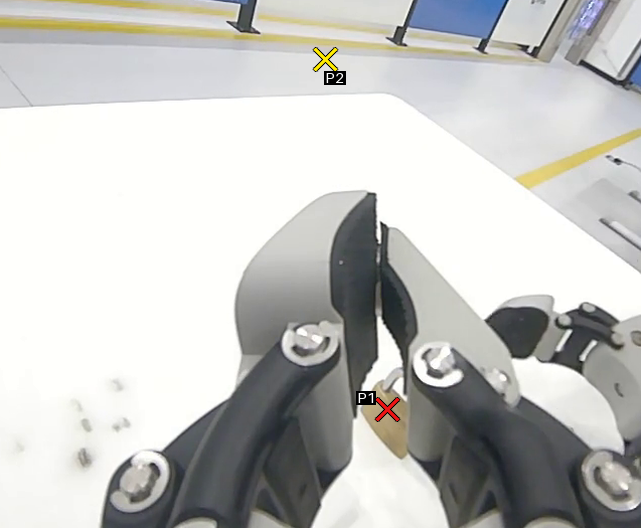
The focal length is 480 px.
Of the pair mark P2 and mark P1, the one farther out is mark P2.
